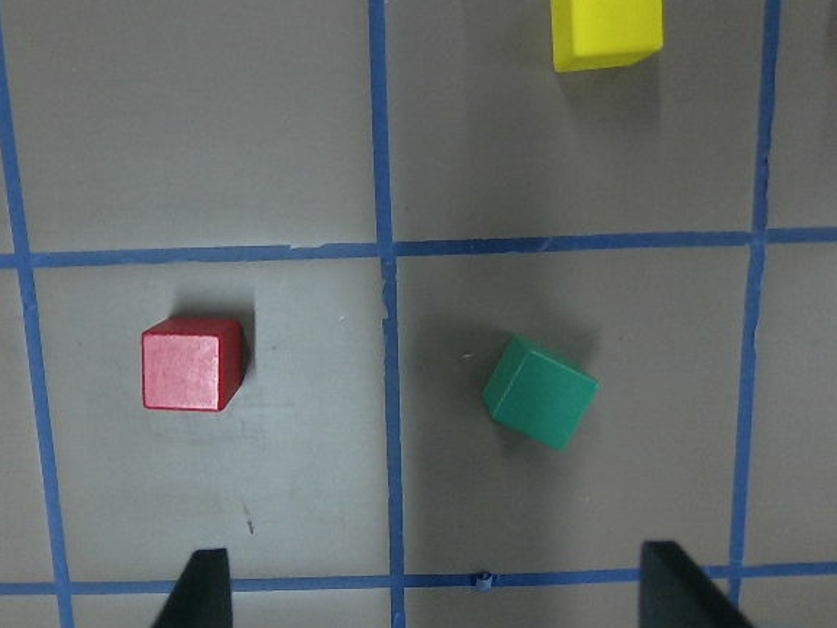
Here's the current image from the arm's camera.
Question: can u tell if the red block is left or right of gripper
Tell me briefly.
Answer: The answer is left.

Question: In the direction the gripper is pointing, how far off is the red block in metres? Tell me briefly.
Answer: 0.242 m more.

